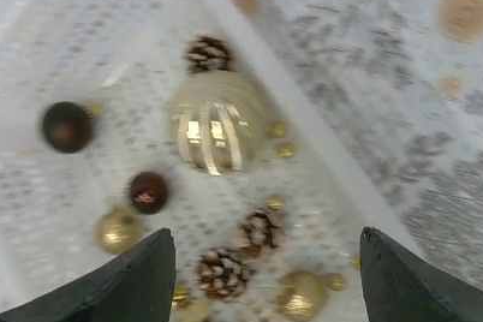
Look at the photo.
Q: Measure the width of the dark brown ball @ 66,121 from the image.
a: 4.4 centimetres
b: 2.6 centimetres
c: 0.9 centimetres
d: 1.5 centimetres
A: a
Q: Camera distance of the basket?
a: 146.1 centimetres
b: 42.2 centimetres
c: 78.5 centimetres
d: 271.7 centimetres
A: b
